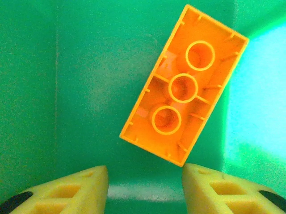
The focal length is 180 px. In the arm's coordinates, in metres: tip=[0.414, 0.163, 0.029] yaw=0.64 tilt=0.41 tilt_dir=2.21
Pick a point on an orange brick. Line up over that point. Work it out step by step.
Orange brick: pixel (185, 113)
Where the gripper would land: (145, 168)
Gap right in the picture ~ 0.020 m
Gap up in the picture ~ 0.032 m
Picture right, in the arm's axes = (cos(yaw), sin(yaw)) = (cos(0.64), sin(0.64)) = (0.802, 0.597)
Picture up, in the arm's axes = (-sin(yaw), cos(yaw)) = (-0.597, 0.802)
Move = gap right * picture right + gap up * picture up = 0.020 * (0.802, 0.597) + 0.032 * (-0.597, 0.802) = (-0.003, 0.038) m
Target = tip + move = (0.414, 0.163) + (-0.003, 0.038) = (0.411, 0.201) m
Length of the move = sqrt((-0.003)**2 + 0.038**2) = 0.038 m
Lined up before moving (within 0.02 m)? 0.038 >= 0.02, so no
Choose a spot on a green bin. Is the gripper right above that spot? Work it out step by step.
Green bin: pixel (89, 67)
Where the gripper would land: (145, 168)
Gap right in the picture ~ -0.030 m
Gap up in the picture ~ 0.058 m
Picture right, in the arm's axes = (cos(yaw), sin(yaw)) = (cos(0.64), sin(0.64)) = (0.802, 0.597)
Picture up, in the arm's axes = (-sin(yaw), cos(yaw)) = (-0.597, 0.802)
Move = gap right * picture right + gap up * picture up = -0.030 * (0.802, 0.597) + 0.058 * (-0.597, 0.802) = (-0.059, 0.029) m
Target = tip + move = (0.414, 0.163) + (-0.059, 0.029) = (0.355, 0.192) m
Length of the move = sqrt((-0.059)**2 + 0.029**2) = 0.066 m
Lined up (within 0.02 m)? 0.066 >= 0.02, so no
